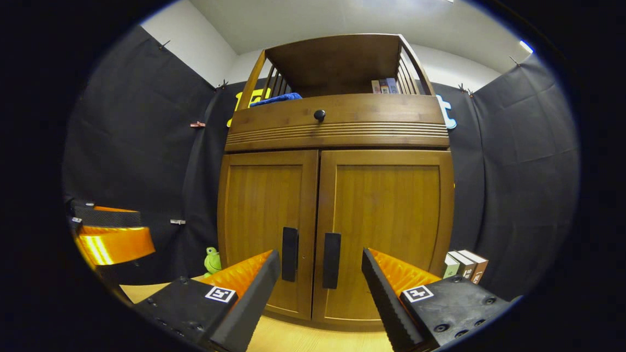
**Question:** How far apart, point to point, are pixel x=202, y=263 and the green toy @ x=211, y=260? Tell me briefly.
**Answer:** Straight-line distance, pixel x=202, y=263 to the green toy @ x=211, y=260: 22 inches.

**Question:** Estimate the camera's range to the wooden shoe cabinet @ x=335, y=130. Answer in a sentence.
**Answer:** The picture puts the wooden shoe cabinet @ x=335, y=130 at a depth of 14 inches.

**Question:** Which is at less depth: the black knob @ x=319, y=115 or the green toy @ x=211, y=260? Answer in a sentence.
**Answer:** Of the black knob @ x=319, y=115 and the green toy @ x=211, y=260, the shallower in depth is the black knob.

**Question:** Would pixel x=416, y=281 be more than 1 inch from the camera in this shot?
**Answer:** Yes.

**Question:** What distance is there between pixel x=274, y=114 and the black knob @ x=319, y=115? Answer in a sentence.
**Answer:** The vector from pixel x=274, y=114 to the black knob @ x=319, y=115 has a length of 5 inches.

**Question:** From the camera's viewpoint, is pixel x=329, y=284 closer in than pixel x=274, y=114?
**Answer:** Yes.

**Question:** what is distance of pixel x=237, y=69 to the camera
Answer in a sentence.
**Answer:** Pixel x=237, y=69 sits 70 inches from the camera.

